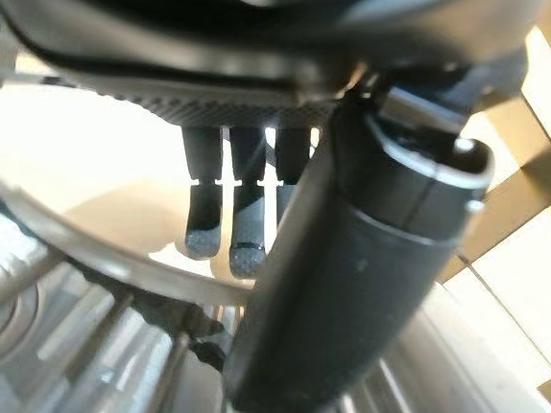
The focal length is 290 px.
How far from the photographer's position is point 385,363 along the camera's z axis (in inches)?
5.46

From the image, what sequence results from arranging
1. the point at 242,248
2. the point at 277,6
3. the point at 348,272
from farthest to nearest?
the point at 242,248
the point at 348,272
the point at 277,6

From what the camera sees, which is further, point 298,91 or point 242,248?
point 242,248

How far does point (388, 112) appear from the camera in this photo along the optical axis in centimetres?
5.5

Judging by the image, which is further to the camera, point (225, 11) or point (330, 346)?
point (330, 346)

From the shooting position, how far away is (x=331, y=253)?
2.40 inches

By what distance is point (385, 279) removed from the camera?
63 mm

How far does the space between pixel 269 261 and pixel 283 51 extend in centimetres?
4.8

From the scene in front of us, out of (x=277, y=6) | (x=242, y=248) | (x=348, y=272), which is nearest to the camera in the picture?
(x=277, y=6)

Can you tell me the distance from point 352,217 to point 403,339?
0.445 feet

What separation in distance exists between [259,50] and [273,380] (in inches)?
3.11

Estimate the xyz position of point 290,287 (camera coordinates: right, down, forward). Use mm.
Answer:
(3, 19, 68)

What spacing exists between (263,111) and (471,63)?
0.144 ft

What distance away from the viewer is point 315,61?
52 millimetres

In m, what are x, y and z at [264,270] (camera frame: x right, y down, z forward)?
(-0.003, 0.017, 0.078)

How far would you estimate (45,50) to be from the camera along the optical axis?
0.052 metres

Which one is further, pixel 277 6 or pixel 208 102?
pixel 208 102

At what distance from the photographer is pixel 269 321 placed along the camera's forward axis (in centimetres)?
7.3

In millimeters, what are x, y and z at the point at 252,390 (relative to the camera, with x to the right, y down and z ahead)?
(-7, 52, 82)

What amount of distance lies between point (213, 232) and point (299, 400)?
0.224ft

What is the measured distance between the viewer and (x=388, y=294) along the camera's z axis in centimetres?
6.5

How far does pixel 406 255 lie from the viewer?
0.197 feet

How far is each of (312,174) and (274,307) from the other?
34 mm
